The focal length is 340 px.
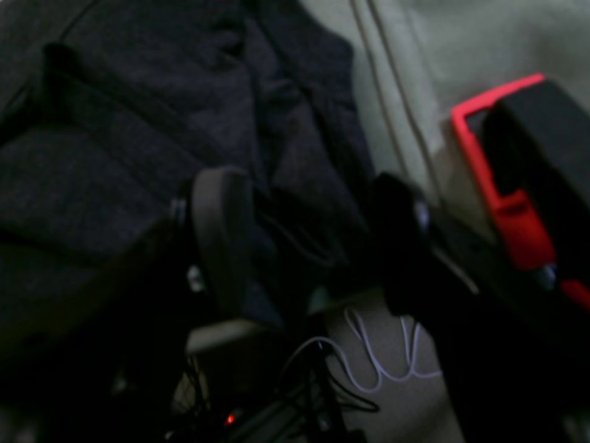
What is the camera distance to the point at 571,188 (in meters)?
0.07

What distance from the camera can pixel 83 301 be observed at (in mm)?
64

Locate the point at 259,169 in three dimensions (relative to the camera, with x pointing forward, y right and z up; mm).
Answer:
(128, -13, 20)

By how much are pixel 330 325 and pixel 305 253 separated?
90.9 centimetres

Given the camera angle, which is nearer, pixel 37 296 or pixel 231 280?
pixel 231 280

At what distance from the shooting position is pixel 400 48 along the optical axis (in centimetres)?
12.8

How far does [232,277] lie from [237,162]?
5.9cm

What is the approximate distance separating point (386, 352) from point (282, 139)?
0.89 m

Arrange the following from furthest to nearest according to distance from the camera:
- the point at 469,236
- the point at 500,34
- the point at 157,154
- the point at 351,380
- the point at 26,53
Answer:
the point at 351,380, the point at 26,53, the point at 157,154, the point at 500,34, the point at 469,236

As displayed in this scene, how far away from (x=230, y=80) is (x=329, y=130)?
0.05m

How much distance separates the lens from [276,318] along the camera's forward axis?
0.381 ft

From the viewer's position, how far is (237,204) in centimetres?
9.0

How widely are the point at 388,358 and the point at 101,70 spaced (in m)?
0.91

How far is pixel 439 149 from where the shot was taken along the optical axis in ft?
0.38

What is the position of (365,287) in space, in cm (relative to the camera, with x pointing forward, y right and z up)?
(11.5, 2.5, -2.3)

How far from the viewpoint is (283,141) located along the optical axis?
12.7cm

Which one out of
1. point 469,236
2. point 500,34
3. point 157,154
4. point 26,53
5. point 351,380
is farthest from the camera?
point 351,380

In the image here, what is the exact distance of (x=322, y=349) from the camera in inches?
37.20

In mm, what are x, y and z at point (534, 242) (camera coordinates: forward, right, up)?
(97, 72, -6)

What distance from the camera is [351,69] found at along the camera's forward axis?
13.1cm

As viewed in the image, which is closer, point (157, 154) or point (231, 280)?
point (231, 280)

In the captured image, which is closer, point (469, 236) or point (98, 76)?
point (469, 236)
